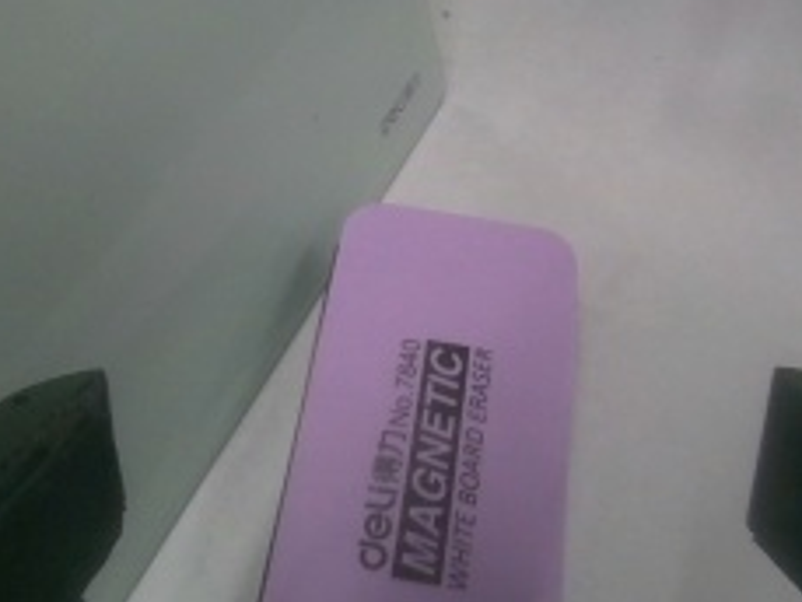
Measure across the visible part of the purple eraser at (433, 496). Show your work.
True size ≈ 4.9 cm
Edge pixels: (286, 489), (562, 503)
Apparent size = √((562 - 286)² + (503 - 489)²) = 276 px
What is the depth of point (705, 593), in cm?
15.9
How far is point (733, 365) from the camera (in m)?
0.18
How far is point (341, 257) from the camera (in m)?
0.16
